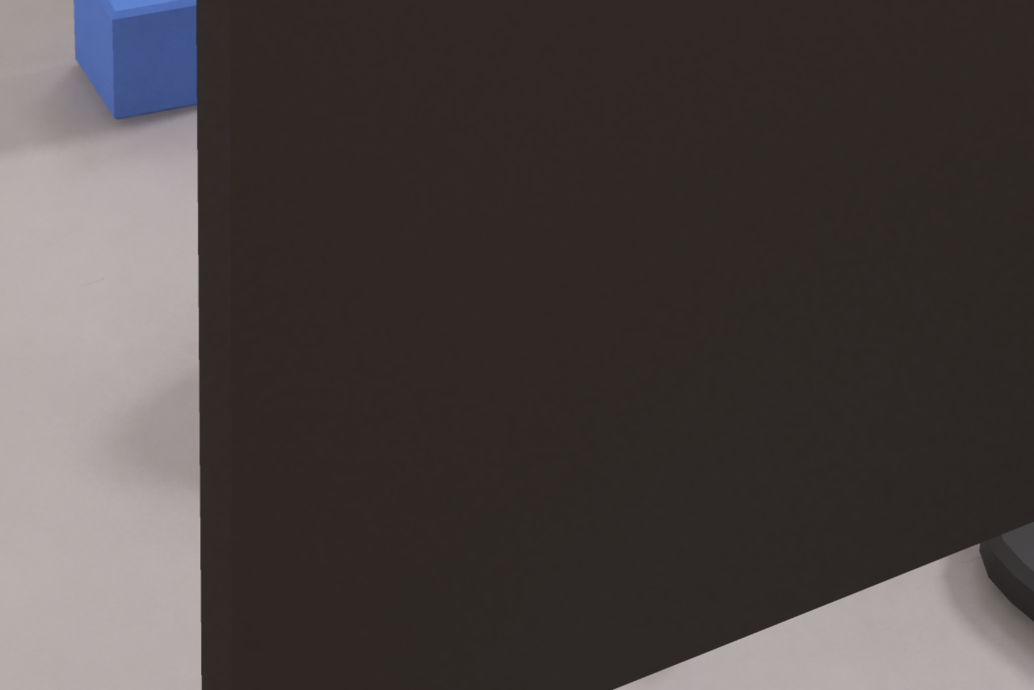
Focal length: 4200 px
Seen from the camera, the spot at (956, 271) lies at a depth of 23.4 in.
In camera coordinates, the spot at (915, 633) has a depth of 29.3 in.
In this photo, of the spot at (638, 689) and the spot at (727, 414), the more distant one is the spot at (638, 689).
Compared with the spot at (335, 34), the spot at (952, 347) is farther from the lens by 3.8 in.
